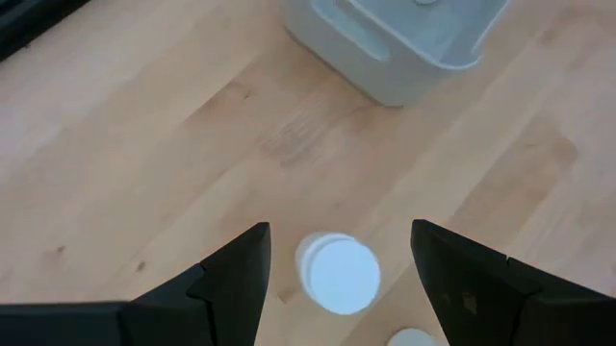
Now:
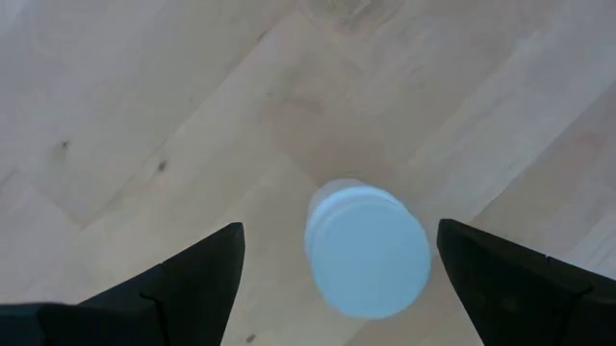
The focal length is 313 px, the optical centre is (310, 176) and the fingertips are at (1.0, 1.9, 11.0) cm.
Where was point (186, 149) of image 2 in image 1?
[161, 252]
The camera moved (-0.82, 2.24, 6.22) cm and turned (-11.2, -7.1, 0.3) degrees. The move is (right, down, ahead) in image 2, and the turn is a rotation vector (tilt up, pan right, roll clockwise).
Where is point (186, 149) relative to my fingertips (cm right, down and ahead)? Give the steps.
Match in image 1: (161, 252)
Lens distortion: small
Corrected for the turn = (161, 252) rotated by (11.2, 7.1, -0.3) degrees = (210, 188)
Disparity in y = 188 - 149 = 39 px
Pixels from centre = 188 - 176 = 12 px
Depth = (focal length × move down - pixels from centre × move ahead) / disparity = (313 × 2.24 - 12 × 6.22) / 39 = (701.12 - 74.64) / 39 = 626.48 / 39 = 16.1 cm
Right of the camera = (x - centre x) × depth / focal length = (186 - 310) × 16.1 / 313 = -6.4 cm
Down from the camera = (y - centre y) × depth / focal length = (149 - 176) × 16.1 / 313 = -1.4 cm
Offset = (right, down, depth) - fingertips = (-6.4, -1.4, 16.1) - (1.0, 1.9, 11.0) = (-7.4, -3.3, 5.1) cm
Between the fingers? no
